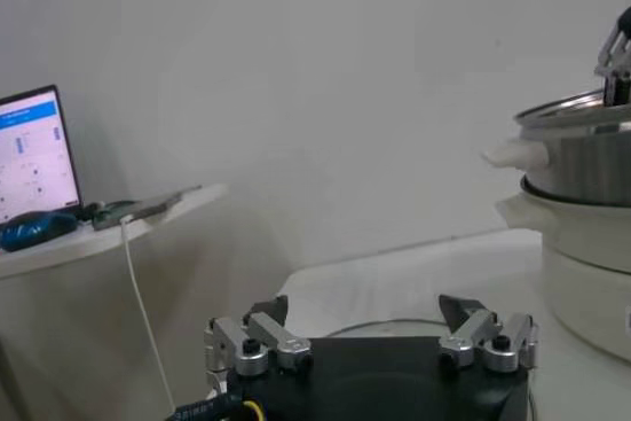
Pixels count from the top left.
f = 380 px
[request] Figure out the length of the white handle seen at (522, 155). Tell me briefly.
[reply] I make the white handle seen at (522, 155) about 0.053 metres.
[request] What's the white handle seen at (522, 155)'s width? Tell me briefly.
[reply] My estimate is 0.027 metres.
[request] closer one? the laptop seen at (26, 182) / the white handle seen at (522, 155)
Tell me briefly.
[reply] The closer one is the white handle.
